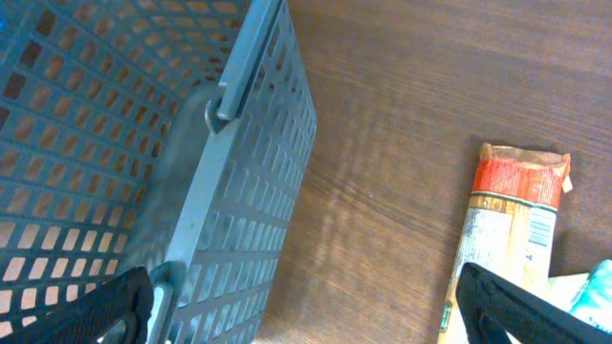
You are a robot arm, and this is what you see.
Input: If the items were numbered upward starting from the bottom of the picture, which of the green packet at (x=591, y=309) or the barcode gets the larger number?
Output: the barcode
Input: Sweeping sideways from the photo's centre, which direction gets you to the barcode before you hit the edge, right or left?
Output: right
